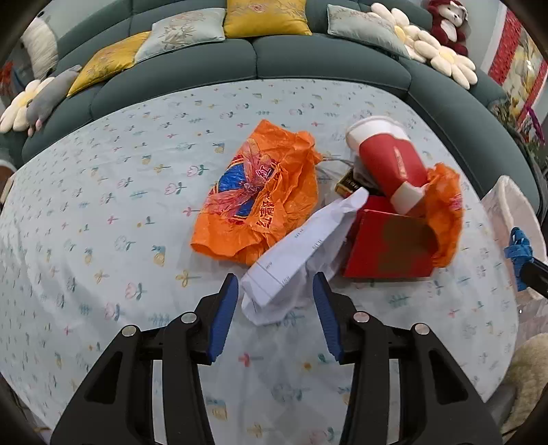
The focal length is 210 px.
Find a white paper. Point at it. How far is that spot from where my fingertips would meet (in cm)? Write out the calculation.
Where the fingertips would meet: at (274, 277), depth ~ 13.1 cm
White paper: at (274, 284), depth ~ 11.4 cm
Ahead = object depth - fingertip depth = 11.4 - 13.1 = -1.7 cm
Right of the fingertips ~ 0.0 cm
Down from the fingertips ~ 0.0 cm
Total distance = sqrt(ahead**2 + right**2 + down**2) = sqrt((-1.7)**2 + 0.0**2 + 0.0**2) = 1.7 cm
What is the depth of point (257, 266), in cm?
12.1
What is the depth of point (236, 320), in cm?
13.9
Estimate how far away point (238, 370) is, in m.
0.12
